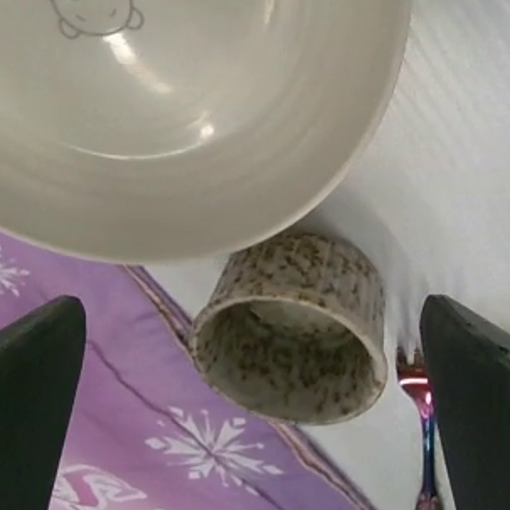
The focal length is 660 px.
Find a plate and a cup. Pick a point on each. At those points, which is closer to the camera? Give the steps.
Plate: at (116, 24), depth ≈ 21.3 cm
Cup: at (288, 334), depth ≈ 28.1 cm
Depths: 21.3 < 28.1
Closer to the camera: plate
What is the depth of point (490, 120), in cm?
20.6
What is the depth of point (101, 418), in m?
0.349
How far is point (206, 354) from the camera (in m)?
0.254
